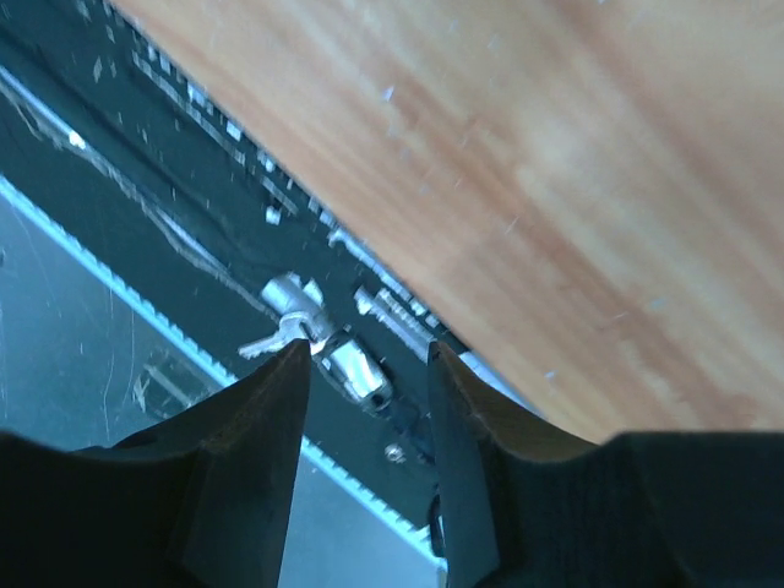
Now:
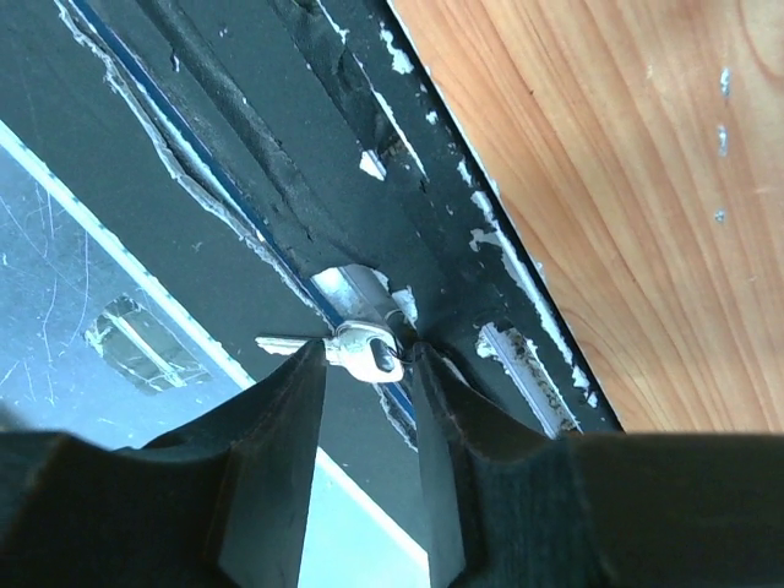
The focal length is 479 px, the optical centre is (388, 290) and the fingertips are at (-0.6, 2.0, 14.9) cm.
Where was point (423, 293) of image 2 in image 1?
[319, 280]
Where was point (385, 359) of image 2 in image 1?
[312, 335]
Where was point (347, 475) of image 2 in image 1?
[338, 465]
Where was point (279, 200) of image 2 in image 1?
[233, 250]
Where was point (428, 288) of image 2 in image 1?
[320, 276]
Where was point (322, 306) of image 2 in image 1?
[269, 311]
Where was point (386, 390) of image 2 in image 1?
[335, 366]
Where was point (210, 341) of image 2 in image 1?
[212, 364]
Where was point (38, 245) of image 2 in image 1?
[103, 329]
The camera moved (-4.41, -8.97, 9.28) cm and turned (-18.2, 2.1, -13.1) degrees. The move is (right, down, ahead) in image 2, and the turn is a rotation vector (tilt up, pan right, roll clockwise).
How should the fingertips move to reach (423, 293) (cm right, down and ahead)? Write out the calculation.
Match in image 1: (319, 280)
Lens distortion: small
With the camera's turn undone = (319, 280) rotated by (18.2, -2.1, 13.1) degrees = (319, 103)
Parallax in y = 103 - 293 = -190 px
Pixels from centre = 103 - 290 = -187 px
Depth = (focal length * move down - pixels from centre * move ahead) / parallax = (479 * (-8.97) - (-187) * 9.28) / (-190) = (-4296.63 - (-1735.36)) / (-190) = -2561.27 / (-190) = 13.5 cm
Right of the camera = (x - centre x) * depth / focal length = (423 - 388) * 13.5 / 479 = 1.0 cm
Down from the camera = (y - centre y) * depth / focal length = (293 - 290) * 13.5 / 479 = 0.1 cm
Offset = (right, down, depth) - fingertips = (1.0, 0.1, 13.5) - (-0.6, 2.0, 14.9) = (1.6, -1.9, -1.4) cm
Between the fingers? no
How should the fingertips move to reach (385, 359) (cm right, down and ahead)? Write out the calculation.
Match in image 1: (312, 335)
Lens distortion: small
With the camera's turn undone = (312, 335) rotated by (18.2, -2.1, 13.1) degrees = (301, 161)
Parallax in y = 161 - 359 = -198 px
Pixels from centre = 161 - 290 = -129 px
Depth = (focal length * move down - pixels from centre * move ahead) / parallax = (479 * (-8.97) - (-129) * 9.28) / (-198) = (-4296.63 - (-1197.12)) / (-198) = -3099.51 / (-198) = 15.7 cm
Right of the camera = (x - centre x) * depth / focal length = (385 - 388) * 15.7 / 479 = -0.1 cm
Down from the camera = (y - centre y) * depth / focal length = (359 - 290) * 15.7 / 479 = 2.3 cm
Offset = (right, down, depth) - fingertips = (-0.1, 2.3, 15.7) - (-0.6, 2.0, 14.9) = (0.5, 0.3, 0.8) cm
Between the fingers? yes
